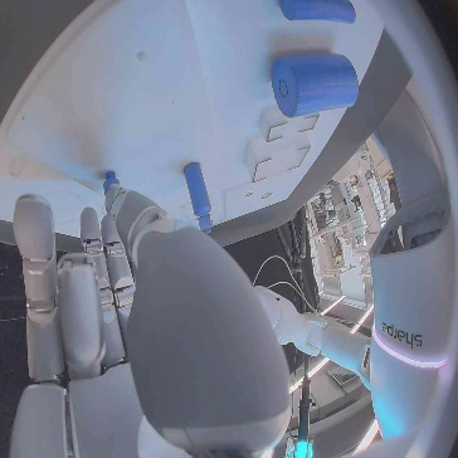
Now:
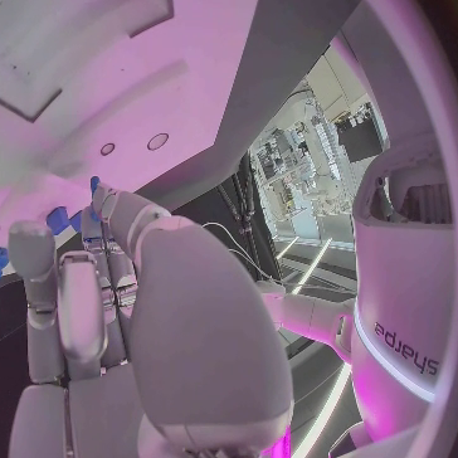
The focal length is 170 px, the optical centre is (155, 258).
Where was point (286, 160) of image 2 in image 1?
[339, 213]
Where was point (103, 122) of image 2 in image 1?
[254, 183]
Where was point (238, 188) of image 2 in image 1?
[293, 232]
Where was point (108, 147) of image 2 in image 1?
[248, 193]
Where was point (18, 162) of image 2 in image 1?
[218, 186]
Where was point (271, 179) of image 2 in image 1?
[322, 230]
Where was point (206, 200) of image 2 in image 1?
[267, 239]
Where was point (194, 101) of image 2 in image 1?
[287, 179]
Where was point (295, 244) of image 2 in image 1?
[340, 304]
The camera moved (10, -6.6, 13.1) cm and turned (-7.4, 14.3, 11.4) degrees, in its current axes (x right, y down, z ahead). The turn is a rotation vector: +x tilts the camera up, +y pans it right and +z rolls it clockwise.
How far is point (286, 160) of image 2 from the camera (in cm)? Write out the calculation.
Match in image 1: (339, 213)
Lens distortion: too large to triangulate
Depth ~ 249.0 cm
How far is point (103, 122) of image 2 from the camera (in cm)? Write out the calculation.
Match in image 1: (254, 183)
Lens distortion: too large to triangulate
Depth ~ 9.3 cm
